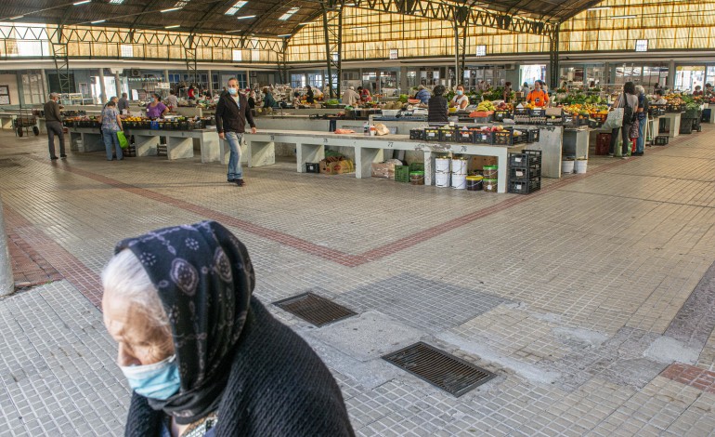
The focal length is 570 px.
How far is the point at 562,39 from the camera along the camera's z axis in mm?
36875

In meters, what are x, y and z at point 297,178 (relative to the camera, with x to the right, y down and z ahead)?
(-1.17, -0.77, 11.25)

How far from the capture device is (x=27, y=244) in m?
6.79

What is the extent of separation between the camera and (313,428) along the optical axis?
115cm

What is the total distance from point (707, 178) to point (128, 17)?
32.2 metres

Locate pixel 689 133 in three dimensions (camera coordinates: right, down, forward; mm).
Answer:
(11130, -2849, 19250)

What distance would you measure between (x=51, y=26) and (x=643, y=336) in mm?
36954

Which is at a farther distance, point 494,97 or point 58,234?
point 494,97

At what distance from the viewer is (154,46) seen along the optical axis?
130ft

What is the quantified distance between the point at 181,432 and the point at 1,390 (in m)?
2.90

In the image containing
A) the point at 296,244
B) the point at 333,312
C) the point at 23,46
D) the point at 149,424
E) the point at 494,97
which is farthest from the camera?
the point at 23,46

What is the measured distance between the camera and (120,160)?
1477cm

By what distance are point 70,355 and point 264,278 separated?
1.86m

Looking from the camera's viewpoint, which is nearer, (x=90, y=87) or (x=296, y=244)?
(x=296, y=244)

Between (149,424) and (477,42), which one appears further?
(477,42)

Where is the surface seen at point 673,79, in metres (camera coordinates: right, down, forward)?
(18.05, -7.93, 32.78)

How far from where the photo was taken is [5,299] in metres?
4.96

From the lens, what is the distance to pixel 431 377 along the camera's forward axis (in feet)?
11.7

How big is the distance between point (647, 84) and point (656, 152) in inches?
884

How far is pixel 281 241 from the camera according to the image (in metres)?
6.65

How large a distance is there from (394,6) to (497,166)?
30.3m

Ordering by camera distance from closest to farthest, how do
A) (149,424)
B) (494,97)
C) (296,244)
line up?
(149,424), (296,244), (494,97)

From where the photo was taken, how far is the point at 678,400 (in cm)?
325
